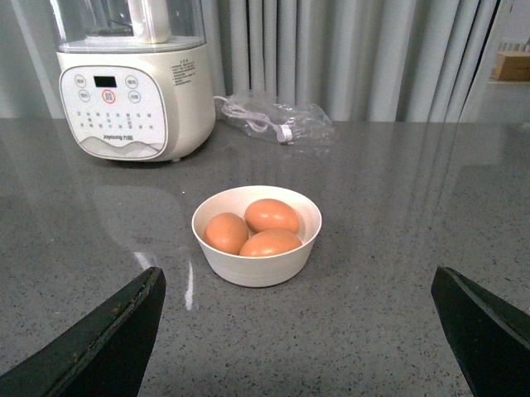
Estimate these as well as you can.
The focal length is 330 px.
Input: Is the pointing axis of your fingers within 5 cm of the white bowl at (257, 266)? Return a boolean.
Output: False
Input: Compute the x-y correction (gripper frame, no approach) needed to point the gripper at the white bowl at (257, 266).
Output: Aligning the claw with the white bowl at (257, 266) in the gripper's own frame takes 0.6 in to the left and 4.2 in down.
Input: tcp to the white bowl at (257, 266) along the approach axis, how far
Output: The remaining forward travel before the fingers are even with the white bowl at (257, 266) is 5.0 in.
